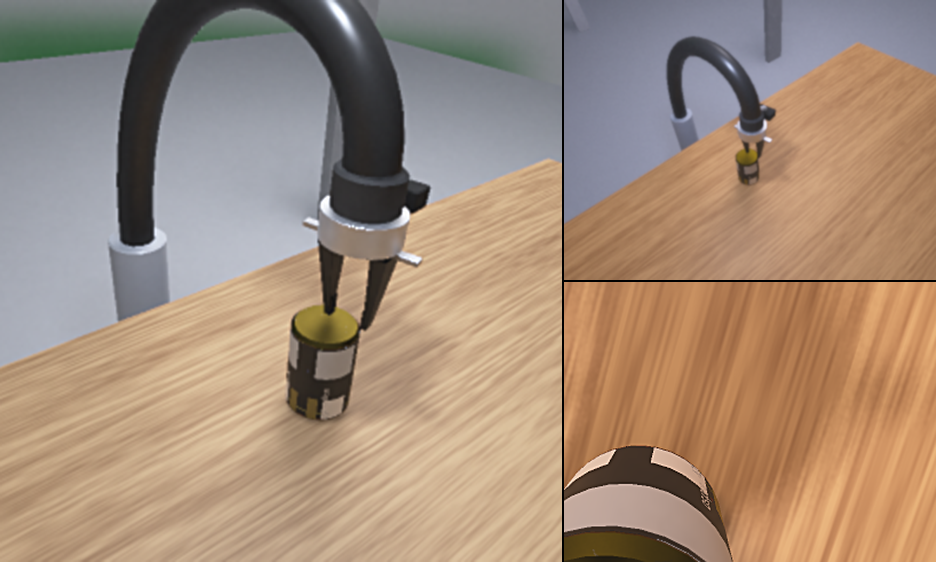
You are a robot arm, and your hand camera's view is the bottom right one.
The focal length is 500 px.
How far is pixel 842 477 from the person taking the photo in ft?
0.779

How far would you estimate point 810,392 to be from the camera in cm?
22.9

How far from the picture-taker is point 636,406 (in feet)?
0.720

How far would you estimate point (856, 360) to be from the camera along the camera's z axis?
230mm

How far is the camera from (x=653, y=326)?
0.215 meters

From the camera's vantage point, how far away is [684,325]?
217mm

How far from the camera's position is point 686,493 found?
6.76 inches

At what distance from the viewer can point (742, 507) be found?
9.19 inches
